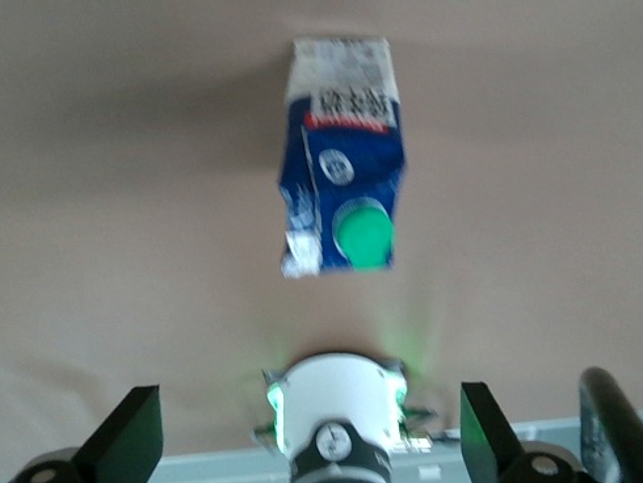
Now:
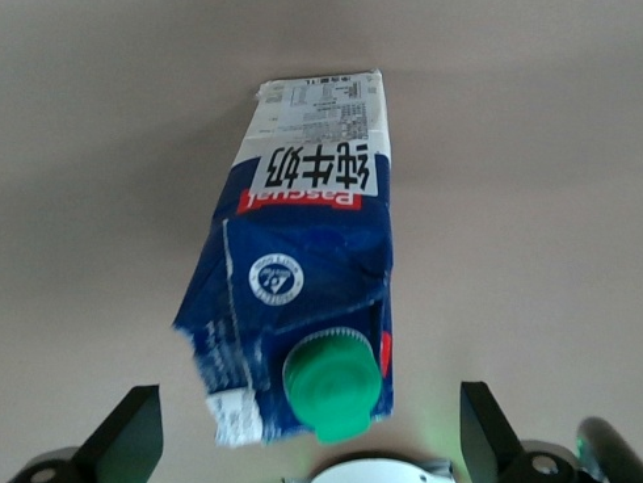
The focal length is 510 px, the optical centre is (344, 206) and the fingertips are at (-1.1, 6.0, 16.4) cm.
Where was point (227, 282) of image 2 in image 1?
[308, 166]
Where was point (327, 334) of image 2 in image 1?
[366, 203]
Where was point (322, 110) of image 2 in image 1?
[348, 67]
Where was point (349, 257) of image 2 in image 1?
[380, 161]
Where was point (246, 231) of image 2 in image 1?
[318, 137]
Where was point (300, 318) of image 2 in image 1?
[352, 192]
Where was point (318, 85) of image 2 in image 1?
[342, 47]
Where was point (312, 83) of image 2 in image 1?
[337, 45]
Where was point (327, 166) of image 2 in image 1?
[361, 105]
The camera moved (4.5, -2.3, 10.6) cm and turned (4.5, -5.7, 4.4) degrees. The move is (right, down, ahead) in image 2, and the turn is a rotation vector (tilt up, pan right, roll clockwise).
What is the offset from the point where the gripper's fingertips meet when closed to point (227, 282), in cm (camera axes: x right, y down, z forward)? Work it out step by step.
Same point in image 1: (308, 166)
Lens distortion: small
With the camera's turn undone = (308, 166) rotated by (-4.5, 5.7, -4.4) degrees = (357, 207)
Disparity in x = 357 - 227 = 130 px
Pixels from centre = 357 - 344 = 13 px
Depth = (focal length · move right - pixels from centre · move ahead) / disparity = (510 · 4.5 - 13 · 10.6) / 130 = (2295 - 137.8) / 130 = 2157.2 / 130 = 16.6 cm
Right of the camera = (x - centre x) · depth / focal length = (227 - 344) · 16.6 / 510 = -3.8 cm
Down from the camera = (y - centre y) · depth / focal length = (282 - 206) · 16.6 / 510 = 2.5 cm
Offset = (right, down, depth) - fingertips = (-3.8, 2.5, 16.6) - (-1.1, 6.0, 16.4) = (-2.7, -3.5, 0.2) cm
Would the fingertips close on that exact spot? no
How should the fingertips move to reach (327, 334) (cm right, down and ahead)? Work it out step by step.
Same point in image 1: (366, 203)
Lens distortion: small
With the camera's turn undone = (366, 203) rotated by (-4.5, 5.7, -4.4) degrees = (419, 240)
Disparity in y = 240 - 334 = -94 px
Pixels from centre = 240 - 206 = 34 px
Depth = (focal length · move down - pixels from centre · move ahead) / disparity = (510 · (-2.3) - 34 · 10.6) / (-94) = (-1173 - 360.4) / (-94) = -1533.4 / (-94) = 16.3 cm
Right of the camera = (x - centre x) · depth / focal length = (327 - 344) · 16.3 / 510 = -0.5 cm
Down from the camera = (y - centre y) · depth / focal length = (334 - 206) · 16.3 / 510 = 4.1 cm
Offset = (right, down, depth) - fingertips = (-0.5, 4.1, 16.3) - (-1.1, 6.0, 16.4) = (0.6, -1.9, -0.1) cm
Would the fingertips close on that exact spot? no
